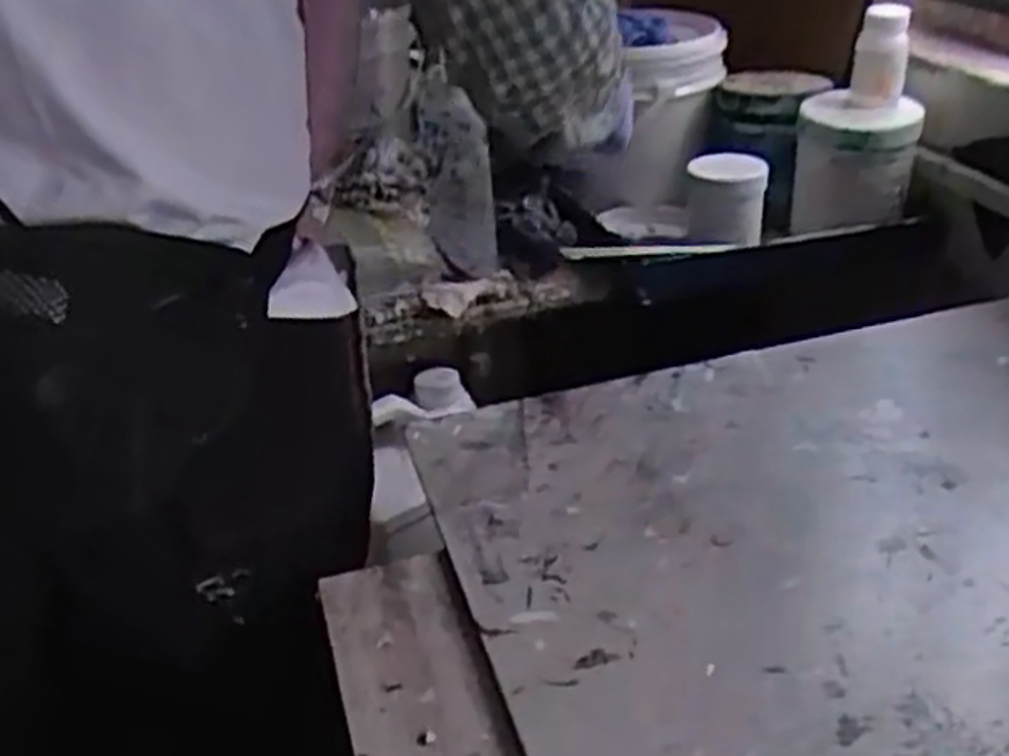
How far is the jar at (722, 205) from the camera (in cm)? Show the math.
Edges: (727, 152), (727, 243)
True size ~ 9.1 cm
Size in the image = 243 - 152 = 91 px
Focal length ~ 1030 px
Depth = focal length * true size / size in the image = 1030 * 9.1 / 91 = 103.0 cm
